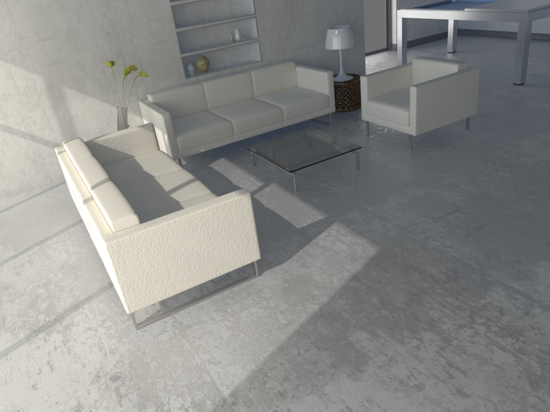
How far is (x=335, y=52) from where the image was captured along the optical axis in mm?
5897

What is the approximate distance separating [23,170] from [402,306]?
3.84 meters

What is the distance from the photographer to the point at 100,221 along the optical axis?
98.9 inches

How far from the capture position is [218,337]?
2.47 metres

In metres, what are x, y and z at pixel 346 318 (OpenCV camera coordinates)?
(0.37, 0.59, 2.48)

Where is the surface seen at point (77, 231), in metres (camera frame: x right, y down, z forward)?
(-1.55, 0.20, 3.74)

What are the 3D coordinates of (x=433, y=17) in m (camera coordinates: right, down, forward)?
(2.15, -2.56, 6.49)

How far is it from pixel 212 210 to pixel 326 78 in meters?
2.95

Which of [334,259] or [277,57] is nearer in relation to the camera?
[334,259]

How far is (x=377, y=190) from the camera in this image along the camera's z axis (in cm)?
373

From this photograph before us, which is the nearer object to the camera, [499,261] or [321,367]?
[321,367]

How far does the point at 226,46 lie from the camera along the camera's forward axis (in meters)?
5.18

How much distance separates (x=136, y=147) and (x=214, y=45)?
1825 mm

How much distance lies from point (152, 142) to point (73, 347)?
6.59ft

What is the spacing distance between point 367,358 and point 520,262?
116 cm

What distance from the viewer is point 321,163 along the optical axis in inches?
171

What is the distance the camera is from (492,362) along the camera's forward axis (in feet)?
6.94

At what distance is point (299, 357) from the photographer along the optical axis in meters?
2.28

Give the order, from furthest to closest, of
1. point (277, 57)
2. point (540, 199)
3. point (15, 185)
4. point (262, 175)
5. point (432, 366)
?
point (277, 57) > point (15, 185) > point (262, 175) > point (540, 199) > point (432, 366)

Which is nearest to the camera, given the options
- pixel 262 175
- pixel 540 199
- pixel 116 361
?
pixel 116 361

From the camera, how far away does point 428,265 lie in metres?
2.80

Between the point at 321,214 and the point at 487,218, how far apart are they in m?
1.12

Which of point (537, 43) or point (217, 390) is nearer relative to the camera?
point (217, 390)
